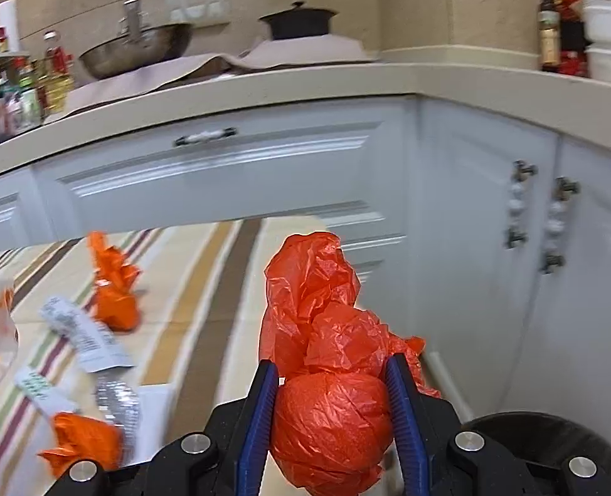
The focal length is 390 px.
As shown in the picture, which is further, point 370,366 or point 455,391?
point 455,391

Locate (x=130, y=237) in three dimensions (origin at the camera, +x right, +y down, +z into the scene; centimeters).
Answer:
(-23.9, -1.7, 48.6)

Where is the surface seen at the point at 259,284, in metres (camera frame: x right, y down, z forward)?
(-0.041, 0.033, 0.342)

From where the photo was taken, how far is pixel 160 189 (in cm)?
71.6

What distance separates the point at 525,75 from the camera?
0.351 metres

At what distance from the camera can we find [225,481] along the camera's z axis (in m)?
0.067

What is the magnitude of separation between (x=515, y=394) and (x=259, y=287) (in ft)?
1.465

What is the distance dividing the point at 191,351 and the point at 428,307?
2.322 ft

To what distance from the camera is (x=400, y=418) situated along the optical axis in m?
0.090

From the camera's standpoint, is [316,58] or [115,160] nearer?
[115,160]

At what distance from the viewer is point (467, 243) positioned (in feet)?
2.054

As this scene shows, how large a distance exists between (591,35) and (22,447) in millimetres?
1075

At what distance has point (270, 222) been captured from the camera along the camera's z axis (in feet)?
1.549

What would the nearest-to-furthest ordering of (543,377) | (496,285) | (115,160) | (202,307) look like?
(202,307)
(543,377)
(496,285)
(115,160)

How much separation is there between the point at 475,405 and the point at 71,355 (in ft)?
2.263

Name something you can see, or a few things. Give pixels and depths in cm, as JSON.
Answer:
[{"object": "small orange wad", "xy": [81, 443], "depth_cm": 15.6}, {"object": "crumpled red plastic bag", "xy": [325, 355], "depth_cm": 11.3}, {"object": "bin", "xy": [595, 439], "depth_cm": 29.6}]

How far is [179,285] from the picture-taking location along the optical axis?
355 mm

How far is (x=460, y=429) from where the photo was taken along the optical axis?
7.8cm
